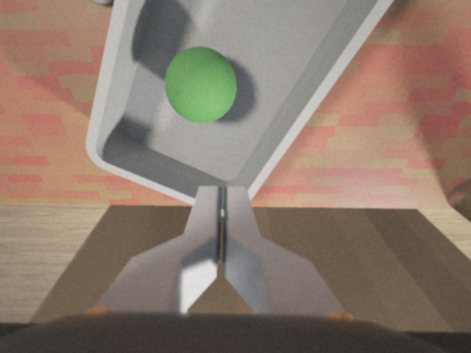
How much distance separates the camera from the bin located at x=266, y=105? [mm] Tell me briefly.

Maybe 225 mm.

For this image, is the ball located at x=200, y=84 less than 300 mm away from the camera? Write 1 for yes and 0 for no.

1

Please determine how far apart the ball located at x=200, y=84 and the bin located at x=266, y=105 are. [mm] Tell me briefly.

It comes to 84 mm.

